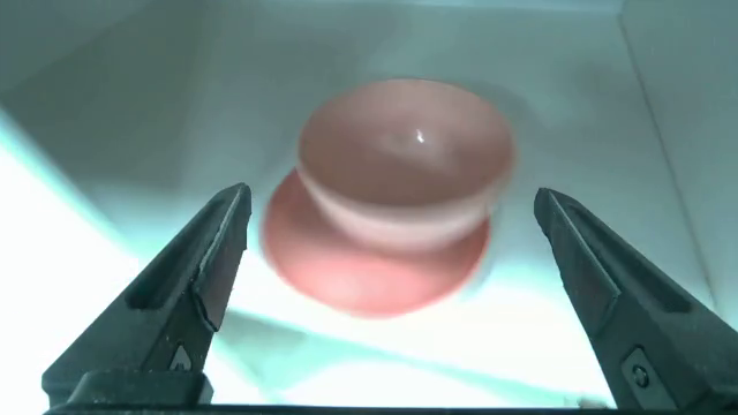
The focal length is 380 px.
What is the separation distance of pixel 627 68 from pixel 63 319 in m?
0.60

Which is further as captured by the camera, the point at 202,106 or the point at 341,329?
the point at 202,106

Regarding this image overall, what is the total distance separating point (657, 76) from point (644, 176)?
0.390 feet

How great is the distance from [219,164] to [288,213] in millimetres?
111

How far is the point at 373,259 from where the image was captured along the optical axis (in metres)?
0.29

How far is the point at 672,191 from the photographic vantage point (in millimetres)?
329

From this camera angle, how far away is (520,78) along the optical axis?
441 mm

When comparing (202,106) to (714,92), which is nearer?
(714,92)

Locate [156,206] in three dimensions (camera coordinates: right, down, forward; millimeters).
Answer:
(-187, -3, 332)

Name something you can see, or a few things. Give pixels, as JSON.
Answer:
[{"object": "bowl", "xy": [405, 163]}]

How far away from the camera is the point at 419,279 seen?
27.8 centimetres

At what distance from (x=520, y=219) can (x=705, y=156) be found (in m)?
0.14

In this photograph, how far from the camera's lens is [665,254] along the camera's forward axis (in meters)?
0.29

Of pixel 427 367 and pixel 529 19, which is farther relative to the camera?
pixel 529 19

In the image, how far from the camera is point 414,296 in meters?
0.27

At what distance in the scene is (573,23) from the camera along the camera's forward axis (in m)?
0.50

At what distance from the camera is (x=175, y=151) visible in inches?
14.89

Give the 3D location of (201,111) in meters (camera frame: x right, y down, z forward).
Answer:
(-0.184, -0.109, 0.414)
